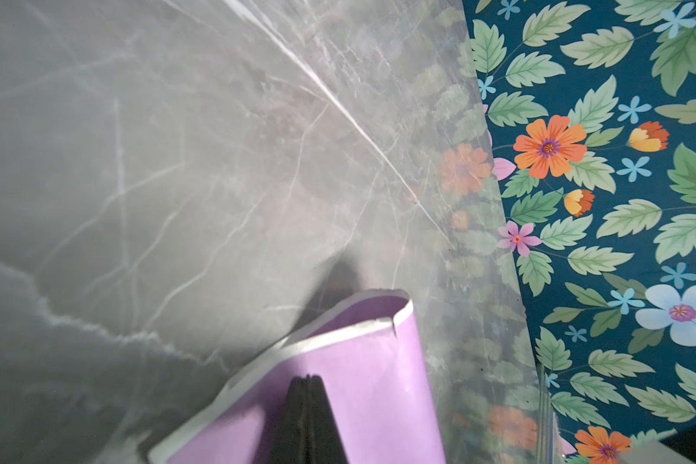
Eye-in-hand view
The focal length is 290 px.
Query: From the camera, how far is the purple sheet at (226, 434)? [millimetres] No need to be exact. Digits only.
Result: 72
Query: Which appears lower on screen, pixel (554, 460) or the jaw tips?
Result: pixel (554, 460)
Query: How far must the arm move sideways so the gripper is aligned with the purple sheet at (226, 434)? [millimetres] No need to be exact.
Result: left: 21
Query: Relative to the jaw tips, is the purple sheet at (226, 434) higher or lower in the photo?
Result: lower
